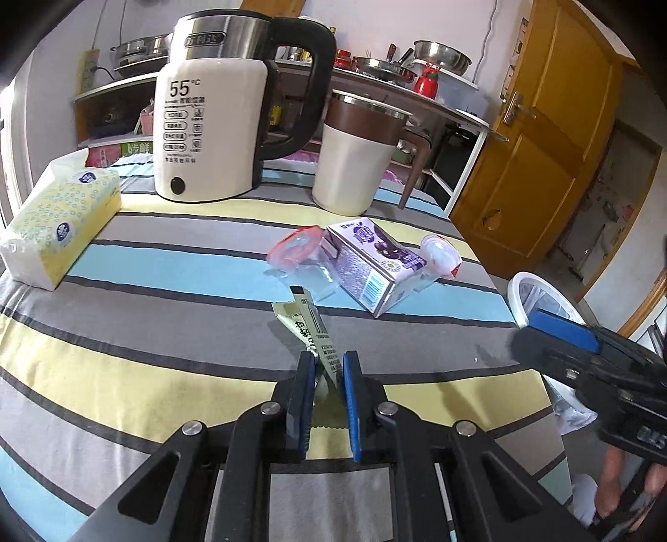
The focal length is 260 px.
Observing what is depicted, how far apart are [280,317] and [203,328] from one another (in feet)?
0.195

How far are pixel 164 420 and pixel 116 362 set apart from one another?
50 millimetres

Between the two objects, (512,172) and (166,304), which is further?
(512,172)

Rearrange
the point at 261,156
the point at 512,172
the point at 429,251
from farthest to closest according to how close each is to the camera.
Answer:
the point at 512,172 → the point at 261,156 → the point at 429,251

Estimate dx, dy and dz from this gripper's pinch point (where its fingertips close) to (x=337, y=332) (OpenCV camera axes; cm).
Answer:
(0.5, -0.7, 3.8)

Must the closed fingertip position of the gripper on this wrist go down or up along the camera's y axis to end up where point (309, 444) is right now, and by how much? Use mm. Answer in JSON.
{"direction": "down", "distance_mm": 43}

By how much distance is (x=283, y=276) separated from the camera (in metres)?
0.193

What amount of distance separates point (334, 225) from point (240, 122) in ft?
0.502

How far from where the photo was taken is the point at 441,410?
14.3 cm

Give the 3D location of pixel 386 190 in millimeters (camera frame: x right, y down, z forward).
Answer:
(88, -160, 377)

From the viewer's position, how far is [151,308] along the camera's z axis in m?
0.142

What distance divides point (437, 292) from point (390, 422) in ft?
0.591

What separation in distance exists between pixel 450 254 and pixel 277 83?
0.856 feet

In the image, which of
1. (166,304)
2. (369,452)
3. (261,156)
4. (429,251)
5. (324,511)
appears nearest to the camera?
(369,452)

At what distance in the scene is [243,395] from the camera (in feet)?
0.406

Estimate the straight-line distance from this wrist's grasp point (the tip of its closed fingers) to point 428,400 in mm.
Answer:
74

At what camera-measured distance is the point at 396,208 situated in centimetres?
33.7

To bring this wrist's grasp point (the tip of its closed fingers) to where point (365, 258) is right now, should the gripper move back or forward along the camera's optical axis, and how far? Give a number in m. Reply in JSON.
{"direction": "forward", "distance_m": 0.043}

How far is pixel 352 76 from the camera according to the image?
0.608 meters

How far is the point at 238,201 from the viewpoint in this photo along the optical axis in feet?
0.849

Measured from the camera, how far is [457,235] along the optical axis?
339 mm

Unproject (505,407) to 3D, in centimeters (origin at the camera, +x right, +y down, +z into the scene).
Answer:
(13.6, 9.1, 15.1)

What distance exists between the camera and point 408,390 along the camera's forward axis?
14.9cm

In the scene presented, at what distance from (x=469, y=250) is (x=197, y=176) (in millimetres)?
349

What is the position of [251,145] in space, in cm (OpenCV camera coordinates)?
(-8.7, -16.0, 23.9)

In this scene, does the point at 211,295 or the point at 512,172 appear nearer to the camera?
the point at 211,295

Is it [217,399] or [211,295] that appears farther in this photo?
[211,295]
